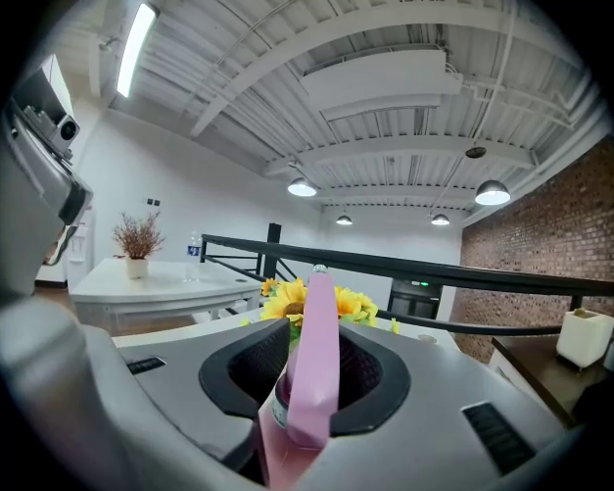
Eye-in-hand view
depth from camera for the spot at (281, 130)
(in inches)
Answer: 90.9 inches
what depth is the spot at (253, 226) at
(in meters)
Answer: 3.457 meters
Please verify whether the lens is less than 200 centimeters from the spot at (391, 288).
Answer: no
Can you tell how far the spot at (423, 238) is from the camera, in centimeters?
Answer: 407.8 centimeters
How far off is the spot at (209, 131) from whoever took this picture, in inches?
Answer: 88.7 inches
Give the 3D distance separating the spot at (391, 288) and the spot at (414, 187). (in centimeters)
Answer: 330.8 centimeters
